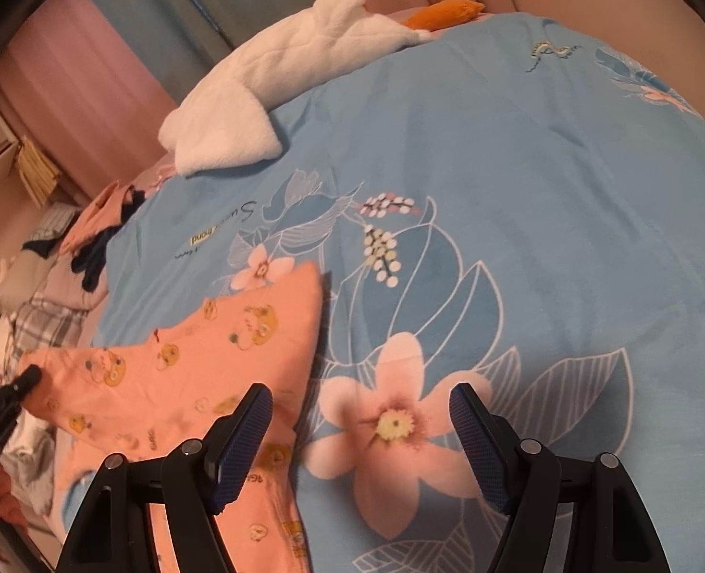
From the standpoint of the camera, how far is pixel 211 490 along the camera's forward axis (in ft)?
0.19

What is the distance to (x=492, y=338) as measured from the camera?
0.474 ft

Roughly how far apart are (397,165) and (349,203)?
60 millimetres

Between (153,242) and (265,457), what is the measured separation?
0.57 m

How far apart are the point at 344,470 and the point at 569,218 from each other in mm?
211

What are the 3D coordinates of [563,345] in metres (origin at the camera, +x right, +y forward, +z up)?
(0.108, 0.121, -0.028)

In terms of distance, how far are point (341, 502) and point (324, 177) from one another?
11.97 inches

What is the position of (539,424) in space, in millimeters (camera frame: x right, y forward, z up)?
(87, 107, -62)

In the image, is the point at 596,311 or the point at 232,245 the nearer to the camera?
the point at 596,311

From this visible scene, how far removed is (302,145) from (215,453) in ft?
1.40

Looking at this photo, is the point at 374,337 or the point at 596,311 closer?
the point at 596,311

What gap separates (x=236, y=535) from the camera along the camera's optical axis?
5.15 inches

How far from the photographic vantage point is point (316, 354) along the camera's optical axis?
7.56 inches

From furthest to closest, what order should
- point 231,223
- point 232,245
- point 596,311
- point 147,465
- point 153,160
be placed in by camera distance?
point 153,160 → point 231,223 → point 232,245 → point 596,311 → point 147,465

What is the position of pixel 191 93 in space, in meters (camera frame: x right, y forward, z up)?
(-0.346, 0.472, 0.422)

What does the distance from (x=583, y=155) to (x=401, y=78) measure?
0.28 meters

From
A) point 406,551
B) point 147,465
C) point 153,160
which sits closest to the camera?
point 147,465

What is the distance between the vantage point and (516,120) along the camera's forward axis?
0.755 feet

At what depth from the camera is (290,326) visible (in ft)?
0.66

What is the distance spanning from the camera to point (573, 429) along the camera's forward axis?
0.10 m

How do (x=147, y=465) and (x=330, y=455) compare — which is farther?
(x=330, y=455)

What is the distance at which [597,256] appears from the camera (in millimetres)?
134

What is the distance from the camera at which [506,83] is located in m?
0.26
